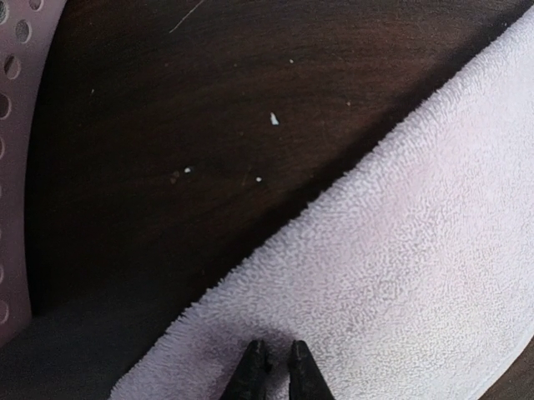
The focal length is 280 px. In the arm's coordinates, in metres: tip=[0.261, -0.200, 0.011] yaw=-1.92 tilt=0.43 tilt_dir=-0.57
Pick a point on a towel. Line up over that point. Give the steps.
Towel: pixel (401, 275)
Going straight down, the gripper lands at: (276, 353)
Error right in the picture ≈ 0.047 m
Error up in the picture ≈ 0.028 m
Picture right, in the arm's axes = (cos(yaw), sin(yaw)) = (cos(-1.92), sin(-1.92)) = (-0.342, -0.940)
Picture up, in the arm's axes = (-sin(yaw), cos(yaw)) = (0.940, -0.342)
Move = error right * picture right + error up * picture up = 0.047 * (-0.342, -0.940) + 0.028 * (0.940, -0.342) = (0.010, -0.054) m
New position = tip + move = (0.261, -0.200) + (0.010, -0.054) = (0.271, -0.254) m
Distance to move = sqrt(0.010^2 + (-0.054)^2) = 0.055 m
Lined up before moving (within 0.02 m)? 0.055 >= 0.02, so no
